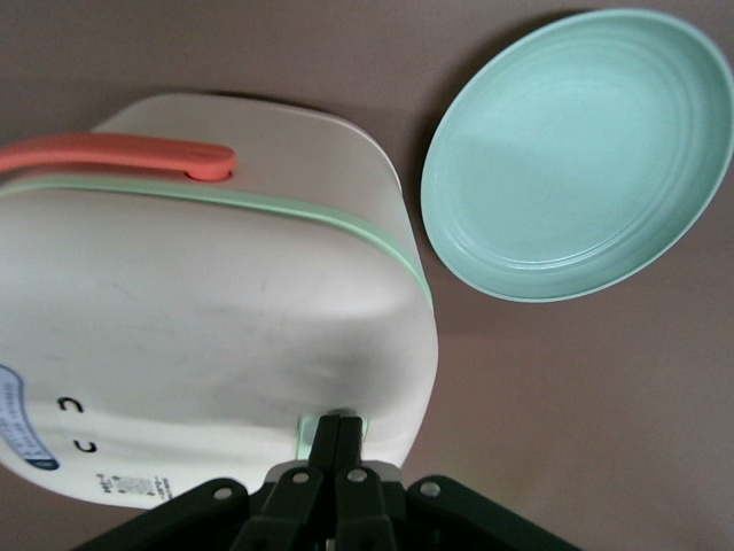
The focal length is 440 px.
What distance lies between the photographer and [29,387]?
14.9 centimetres

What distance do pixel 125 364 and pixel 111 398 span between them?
0.020 metres

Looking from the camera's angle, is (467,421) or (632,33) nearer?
(632,33)

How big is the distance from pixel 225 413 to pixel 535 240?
25.9cm

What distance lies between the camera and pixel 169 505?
0.321 ft

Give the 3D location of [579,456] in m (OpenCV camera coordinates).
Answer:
(0.245, 0.213, 0.518)

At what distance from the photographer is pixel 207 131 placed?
204 mm

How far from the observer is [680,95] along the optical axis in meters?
0.271

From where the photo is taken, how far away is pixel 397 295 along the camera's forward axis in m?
0.148

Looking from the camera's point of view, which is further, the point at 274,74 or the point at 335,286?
the point at 274,74

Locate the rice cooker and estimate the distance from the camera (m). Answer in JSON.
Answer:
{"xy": [207, 310], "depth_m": 0.135}

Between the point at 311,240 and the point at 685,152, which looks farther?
the point at 685,152

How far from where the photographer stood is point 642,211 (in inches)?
12.57

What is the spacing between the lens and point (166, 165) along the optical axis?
5.93 inches

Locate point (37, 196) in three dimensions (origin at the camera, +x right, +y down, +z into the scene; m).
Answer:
(-0.103, -0.024, 0.135)

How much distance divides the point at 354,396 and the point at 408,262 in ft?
0.169

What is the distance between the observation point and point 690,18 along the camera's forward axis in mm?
254

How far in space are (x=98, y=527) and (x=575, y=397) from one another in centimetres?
62.0
